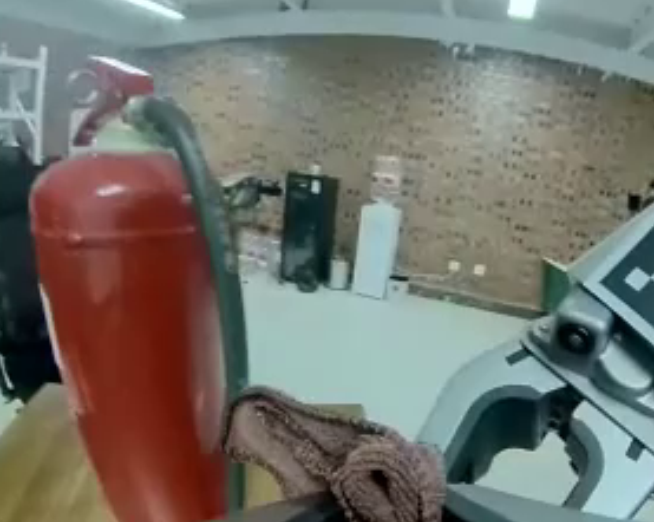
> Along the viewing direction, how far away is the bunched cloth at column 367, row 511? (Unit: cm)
8.2cm
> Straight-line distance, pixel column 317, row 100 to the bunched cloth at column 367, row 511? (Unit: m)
3.692m
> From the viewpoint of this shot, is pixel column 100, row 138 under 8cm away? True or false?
false
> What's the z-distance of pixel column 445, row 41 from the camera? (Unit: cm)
292.1cm
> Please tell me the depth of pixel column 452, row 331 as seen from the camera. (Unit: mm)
2689mm
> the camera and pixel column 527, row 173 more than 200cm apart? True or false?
true
